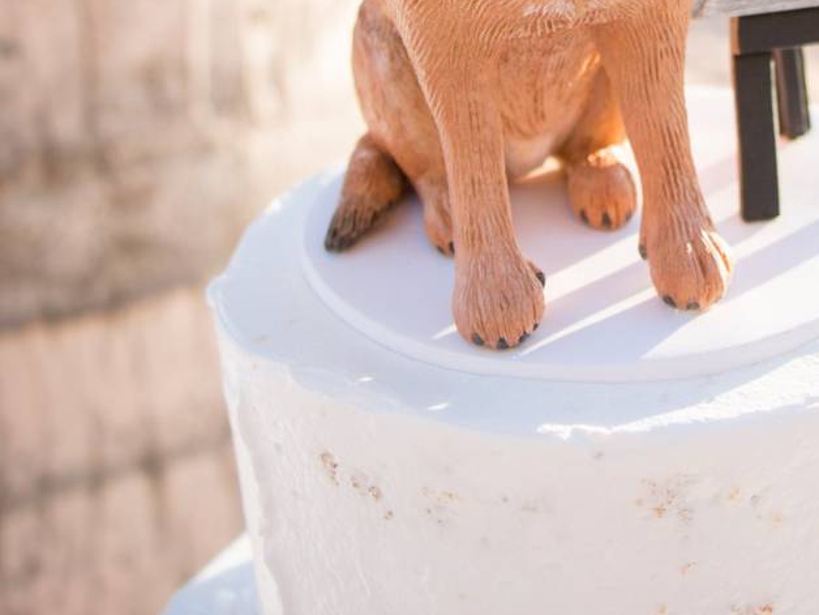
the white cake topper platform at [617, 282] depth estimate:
38.6 centimetres
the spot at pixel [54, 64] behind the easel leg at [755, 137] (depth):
13.2 centimetres
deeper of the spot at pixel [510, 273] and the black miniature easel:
the black miniature easel
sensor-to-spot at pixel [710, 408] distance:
35.0 centimetres
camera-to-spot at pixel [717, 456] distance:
34.7 centimetres
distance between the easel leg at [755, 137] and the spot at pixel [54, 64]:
22.7 centimetres
